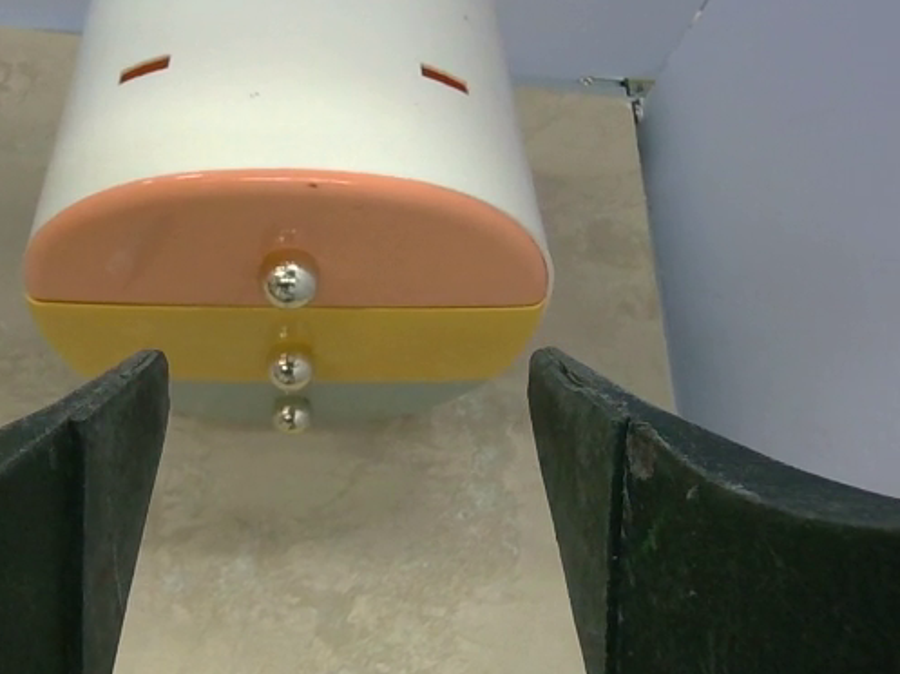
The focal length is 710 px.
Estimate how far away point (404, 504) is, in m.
0.43
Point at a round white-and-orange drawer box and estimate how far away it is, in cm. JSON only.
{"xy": [292, 153], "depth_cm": 23.7}
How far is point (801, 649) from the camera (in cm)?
6.3
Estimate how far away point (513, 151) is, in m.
0.29
